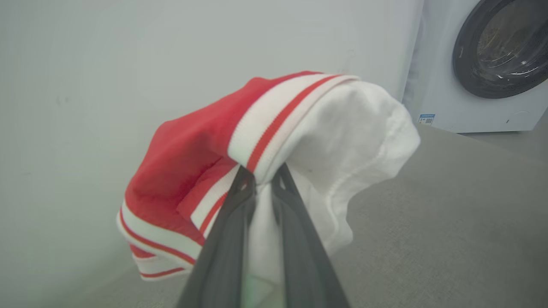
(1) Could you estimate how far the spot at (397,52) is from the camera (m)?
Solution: 0.811 meters
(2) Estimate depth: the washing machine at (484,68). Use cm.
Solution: 82.7 centimeters
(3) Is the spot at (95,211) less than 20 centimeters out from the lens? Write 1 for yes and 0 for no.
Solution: 0
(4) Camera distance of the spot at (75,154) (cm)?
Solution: 34.9 centimeters
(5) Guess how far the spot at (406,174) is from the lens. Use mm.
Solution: 423 millimeters
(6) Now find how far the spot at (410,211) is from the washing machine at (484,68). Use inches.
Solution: 36.1 inches
